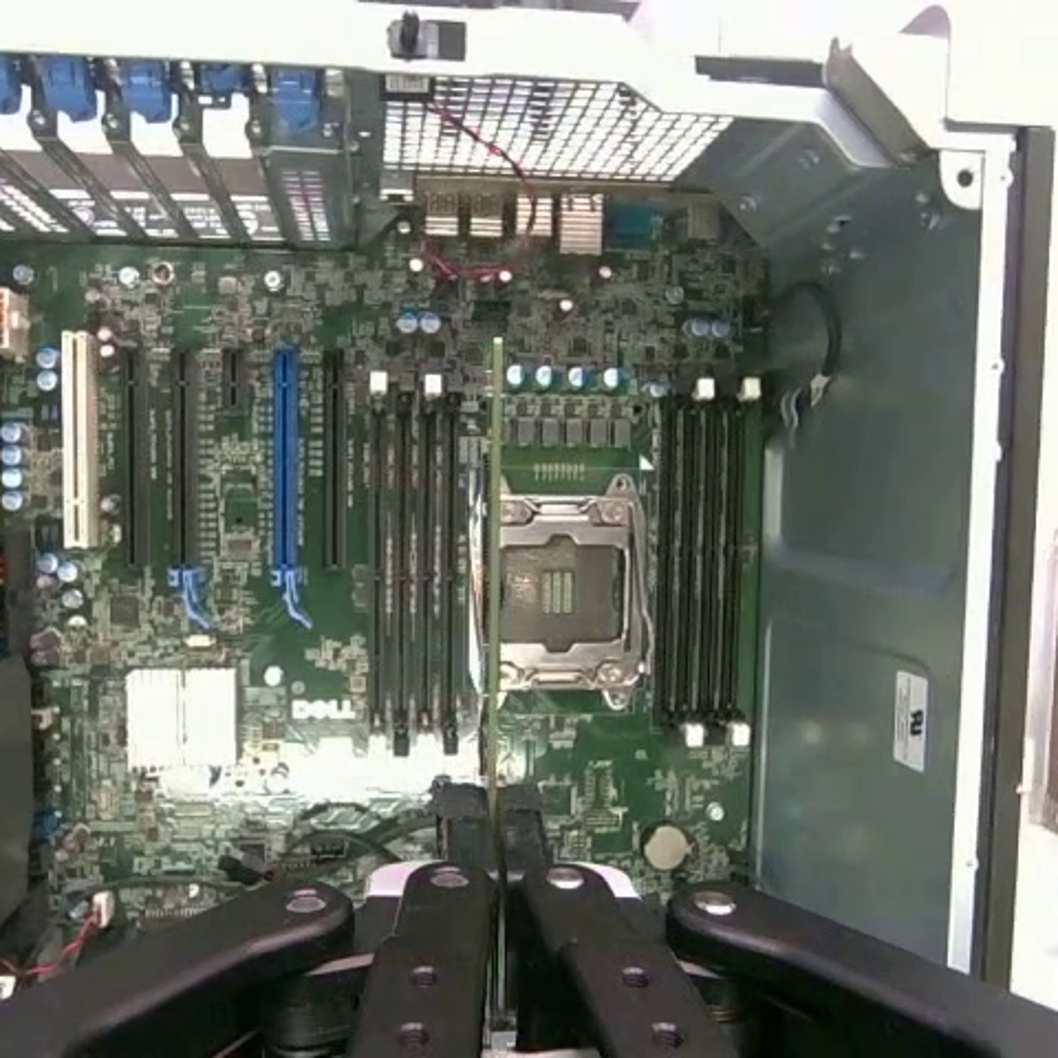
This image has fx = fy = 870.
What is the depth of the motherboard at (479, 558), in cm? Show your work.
Real span ≈ 30.4 cm
Opposite edges: (36, 579), (756, 545)
Apparent span = sqrt((756 - 36)^2 + (579 - 545)^2) = 721 px
Distance from the camera = focal length * real span / apparent span = 870 * 30.4 / 721 = 36.7 cm
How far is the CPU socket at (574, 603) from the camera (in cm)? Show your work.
Real span ≈ 8.3 cm
Opposite edges: (574, 497), (574, 688)
Apparent span = 688 - 497 = 191 px
Distance from the camera = focal length * real span / apparent span = 870 * 8.3 / 191 = 37.8 cm
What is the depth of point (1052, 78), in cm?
22.9
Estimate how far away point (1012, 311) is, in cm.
23.2
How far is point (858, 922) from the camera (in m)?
0.30
